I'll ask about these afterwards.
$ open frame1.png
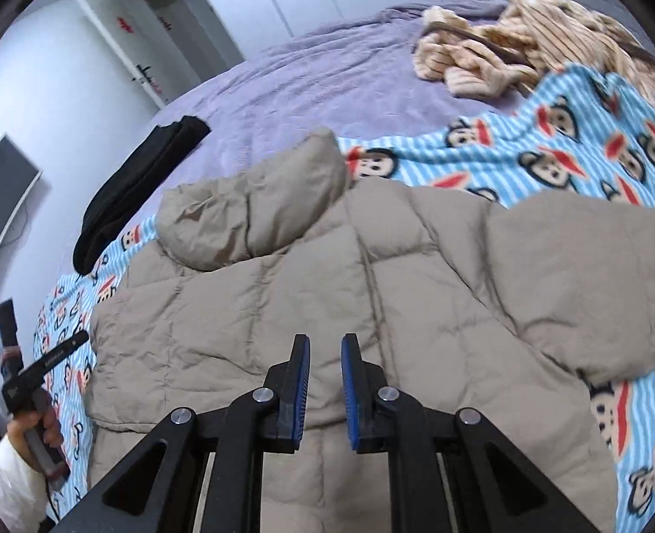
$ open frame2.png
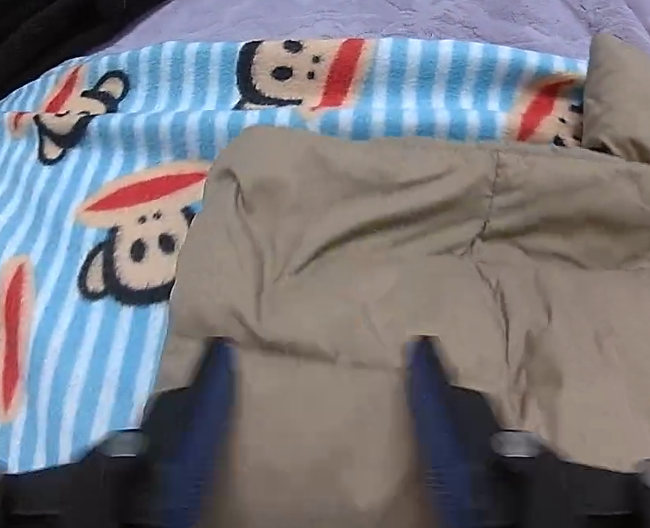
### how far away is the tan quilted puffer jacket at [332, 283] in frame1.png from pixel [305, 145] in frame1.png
14.1cm.

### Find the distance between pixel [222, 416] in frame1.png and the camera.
7.0cm.

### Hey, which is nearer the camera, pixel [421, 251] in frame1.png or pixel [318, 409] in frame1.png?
Pixel [318, 409] in frame1.png.

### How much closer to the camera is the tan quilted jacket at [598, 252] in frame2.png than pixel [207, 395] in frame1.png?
3.0cm.

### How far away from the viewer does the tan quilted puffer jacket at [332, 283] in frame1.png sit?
20.5cm.

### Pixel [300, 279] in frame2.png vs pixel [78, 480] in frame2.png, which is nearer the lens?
Pixel [78, 480] in frame2.png.

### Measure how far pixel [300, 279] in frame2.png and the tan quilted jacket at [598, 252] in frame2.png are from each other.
10.9cm.

